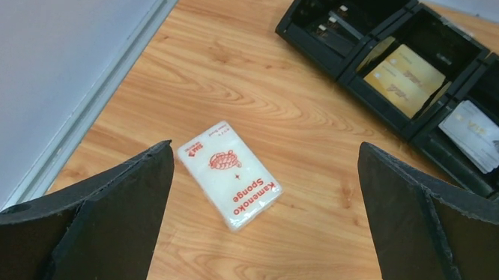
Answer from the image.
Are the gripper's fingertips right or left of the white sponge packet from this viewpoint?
right
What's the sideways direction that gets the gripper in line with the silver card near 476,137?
right
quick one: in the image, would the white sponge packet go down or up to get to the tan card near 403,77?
up
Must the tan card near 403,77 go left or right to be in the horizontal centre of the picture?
left
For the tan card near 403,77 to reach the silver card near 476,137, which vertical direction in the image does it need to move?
down
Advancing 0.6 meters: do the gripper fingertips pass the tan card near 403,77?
yes
